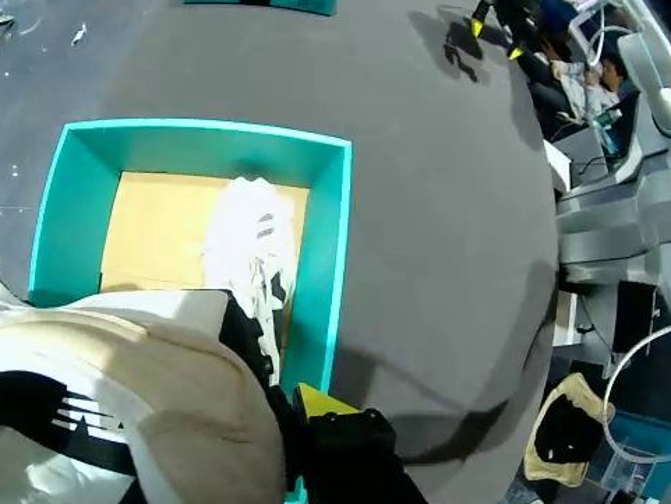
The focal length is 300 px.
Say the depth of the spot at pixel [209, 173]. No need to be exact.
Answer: 0.35 metres
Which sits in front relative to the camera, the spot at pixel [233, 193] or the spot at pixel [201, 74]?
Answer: the spot at pixel [233, 193]
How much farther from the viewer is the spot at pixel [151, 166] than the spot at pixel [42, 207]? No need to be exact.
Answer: 0.14 metres
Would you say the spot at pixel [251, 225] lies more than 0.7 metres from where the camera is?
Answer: no
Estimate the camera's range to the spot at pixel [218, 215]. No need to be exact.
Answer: 0.30 metres
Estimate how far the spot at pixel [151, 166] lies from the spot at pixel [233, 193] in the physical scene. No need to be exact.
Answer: 0.13 metres
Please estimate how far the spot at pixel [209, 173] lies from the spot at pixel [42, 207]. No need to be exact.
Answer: 0.21 metres
